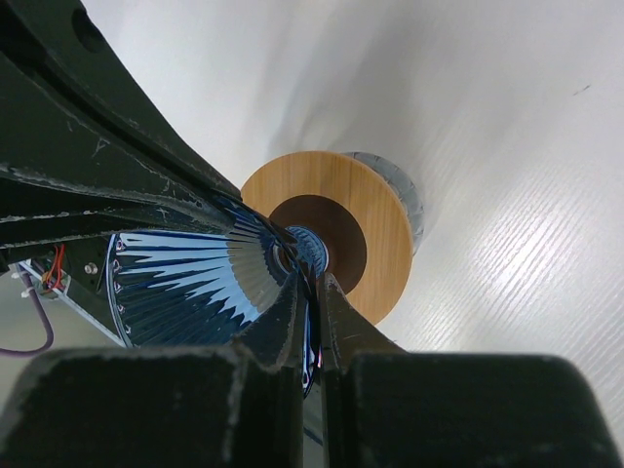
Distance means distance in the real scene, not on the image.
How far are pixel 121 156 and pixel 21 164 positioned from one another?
2.6 centimetres

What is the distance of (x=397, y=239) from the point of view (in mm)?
215

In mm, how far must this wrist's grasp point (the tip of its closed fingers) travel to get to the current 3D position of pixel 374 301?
90

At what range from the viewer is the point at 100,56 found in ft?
0.289

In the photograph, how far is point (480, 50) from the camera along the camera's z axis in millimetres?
269

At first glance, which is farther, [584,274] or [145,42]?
[145,42]

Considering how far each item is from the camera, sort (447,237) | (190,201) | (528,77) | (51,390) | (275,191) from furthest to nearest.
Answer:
(447,237)
(528,77)
(275,191)
(190,201)
(51,390)

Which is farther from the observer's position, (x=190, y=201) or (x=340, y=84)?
(x=340, y=84)

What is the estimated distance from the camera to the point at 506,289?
0.300 meters

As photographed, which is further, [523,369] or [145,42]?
[145,42]

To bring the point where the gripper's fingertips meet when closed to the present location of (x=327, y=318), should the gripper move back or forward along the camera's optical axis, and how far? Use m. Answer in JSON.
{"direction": "back", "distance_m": 0.055}

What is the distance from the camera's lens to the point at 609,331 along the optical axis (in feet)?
0.923

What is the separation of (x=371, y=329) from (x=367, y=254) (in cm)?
13.6

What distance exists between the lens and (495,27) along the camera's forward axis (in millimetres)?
263

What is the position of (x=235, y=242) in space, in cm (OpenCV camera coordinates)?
(-4.1, 0.3, 19.3)

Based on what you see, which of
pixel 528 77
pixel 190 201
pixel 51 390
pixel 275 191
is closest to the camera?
pixel 51 390

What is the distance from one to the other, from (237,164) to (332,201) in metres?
0.168

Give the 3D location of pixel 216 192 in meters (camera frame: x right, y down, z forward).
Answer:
(-0.035, -0.015, 0.133)

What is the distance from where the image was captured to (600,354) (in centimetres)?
28.7

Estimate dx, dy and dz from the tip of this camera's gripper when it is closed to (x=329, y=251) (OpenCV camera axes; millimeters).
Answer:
(9, -8, 76)

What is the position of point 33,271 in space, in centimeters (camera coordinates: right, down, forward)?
(-37.5, 4.6, 50.0)

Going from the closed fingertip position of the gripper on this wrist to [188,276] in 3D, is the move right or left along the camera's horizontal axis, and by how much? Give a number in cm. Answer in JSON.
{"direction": "left", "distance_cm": 6.2}

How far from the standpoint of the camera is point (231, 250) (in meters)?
0.193

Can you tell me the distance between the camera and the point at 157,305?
0.185 meters

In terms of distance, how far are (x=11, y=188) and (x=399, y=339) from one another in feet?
1.010

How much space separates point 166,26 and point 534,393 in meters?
0.415

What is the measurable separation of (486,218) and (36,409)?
1.004 feet
